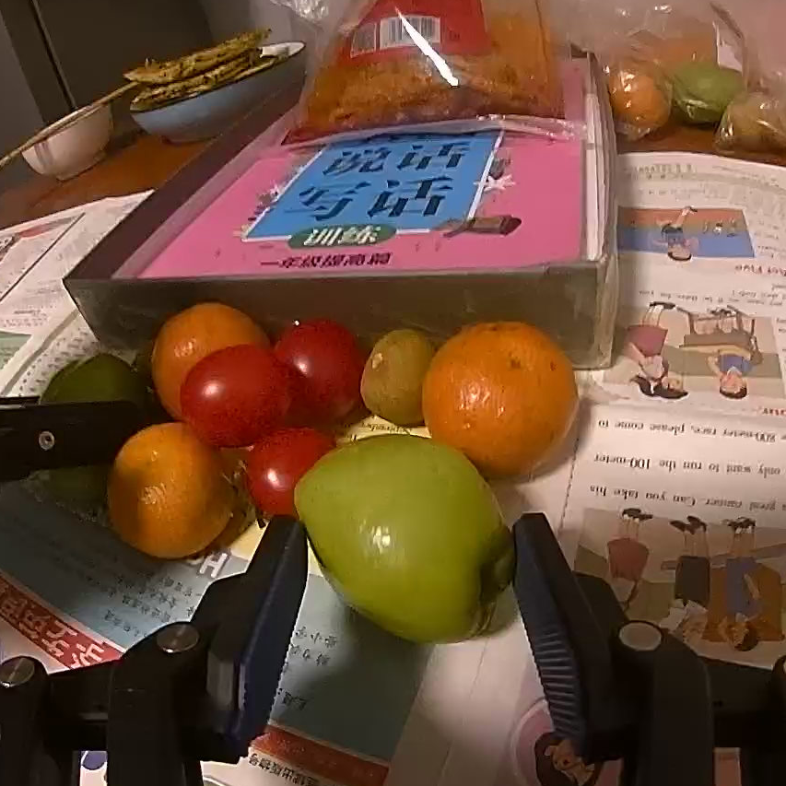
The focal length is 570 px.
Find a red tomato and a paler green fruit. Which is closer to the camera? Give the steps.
Red tomato: pixel (240, 388), depth ≈ 14.4 cm
Paler green fruit: pixel (409, 537), depth ≈ 10.5 cm
Comparison: 10.5 < 14.4
Answer: paler green fruit
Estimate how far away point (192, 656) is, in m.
0.071
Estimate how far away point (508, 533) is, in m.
0.114
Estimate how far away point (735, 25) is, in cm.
23.7
